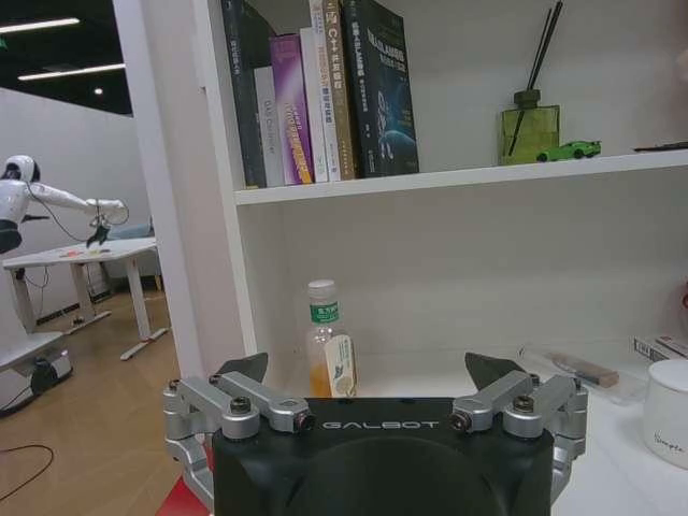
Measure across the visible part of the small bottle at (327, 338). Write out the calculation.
Actual size ≈ 6.4 cm
Edges: (306, 341), (349, 336)
Apparent size = sqrt((349 - 306)^2 + (341 - 336)^2) = 43 px
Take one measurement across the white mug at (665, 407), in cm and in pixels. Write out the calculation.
Actual size ≈ 11.0 cm
Edges: (665, 360), (665, 459)
Apparent size = 459 - 360 = 99 px
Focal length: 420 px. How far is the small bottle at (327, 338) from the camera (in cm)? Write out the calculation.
Depth = focal length * actual size / apparent size = 420 * 6.4 / 43 = 62.5 cm
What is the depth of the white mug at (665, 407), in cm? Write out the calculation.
Depth = focal length * actual size / apparent size = 420 * 11.0 / 99 = 46.7 cm
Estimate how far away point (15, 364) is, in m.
2.390
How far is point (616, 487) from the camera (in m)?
0.434
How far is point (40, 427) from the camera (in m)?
2.192
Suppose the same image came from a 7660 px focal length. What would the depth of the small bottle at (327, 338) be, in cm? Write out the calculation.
Depth = focal length * actual size / apparent size = 7660 * 6.4 / 43 = 1140.1 cm
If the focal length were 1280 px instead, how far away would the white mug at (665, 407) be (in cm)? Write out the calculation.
Depth = focal length * actual size / apparent size = 1280 * 11.0 / 99 = 142.2 cm
